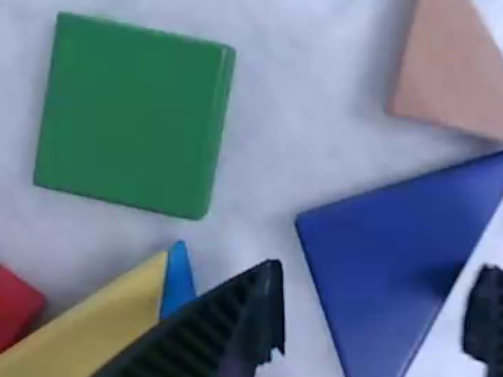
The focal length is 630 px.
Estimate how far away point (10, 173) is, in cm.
13.2
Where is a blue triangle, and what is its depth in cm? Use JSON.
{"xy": [402, 243], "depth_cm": 12.9}
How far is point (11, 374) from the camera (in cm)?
12.2
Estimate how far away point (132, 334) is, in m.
0.120
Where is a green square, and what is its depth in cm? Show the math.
Position in the image: (132, 117)
Edges: (45, 100), (222, 134)
Size in the image = sqrt((222 - 45)**2 + (134 - 100)**2) = 180 px
True size ~ 3.5 cm
Distance = focal length * true size / size in the image = 630 * 3.5 / 180 = 12.2 cm
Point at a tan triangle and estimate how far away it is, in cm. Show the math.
Position in the image: (454, 65)
Edges: (388, 103), (495, 40)
Size in the image = sqrt((495 - 388)**2 + (103 - 40)**2) = 124 px
True size ~ 2.3 cm
Distance = focal length * true size / size in the image = 630 * 2.3 / 124 = 11.7 cm
